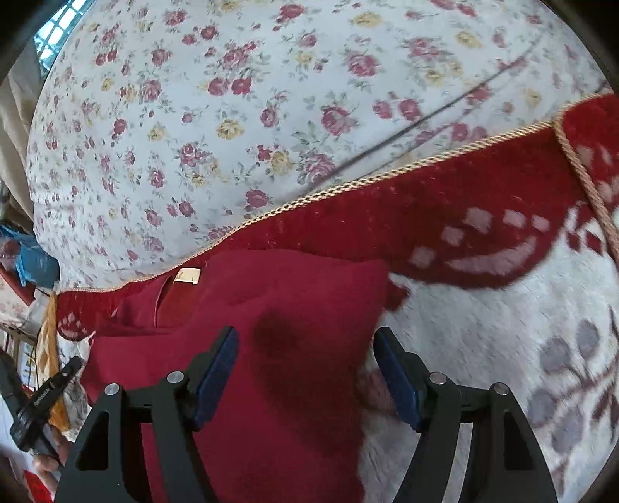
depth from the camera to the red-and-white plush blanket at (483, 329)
It's roughly 10.5 cm from the lens.
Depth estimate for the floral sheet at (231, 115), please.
Maybe 19.1 cm.
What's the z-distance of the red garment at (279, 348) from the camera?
That's 13.2 cm.
